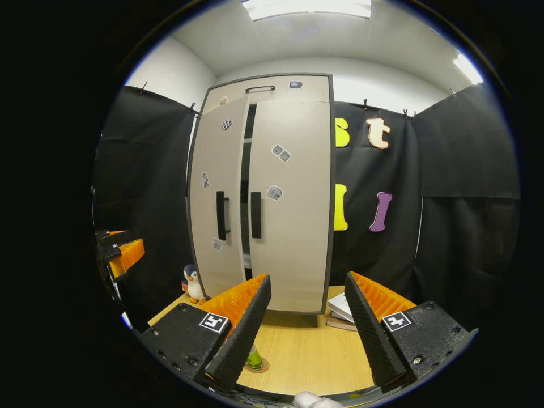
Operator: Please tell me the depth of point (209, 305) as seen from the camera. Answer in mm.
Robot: 89 mm or so.
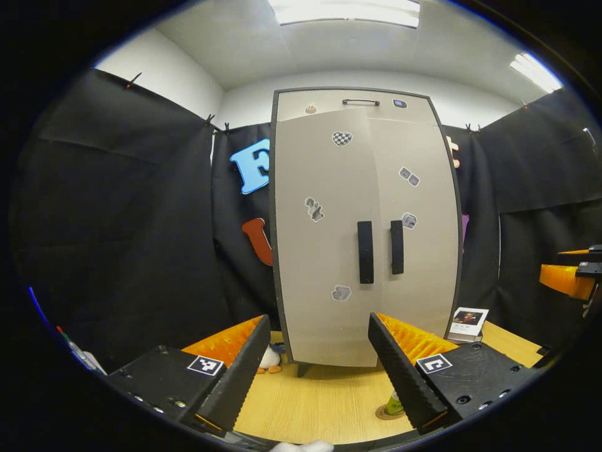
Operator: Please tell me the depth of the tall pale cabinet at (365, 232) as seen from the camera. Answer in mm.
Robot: 418 mm or so.
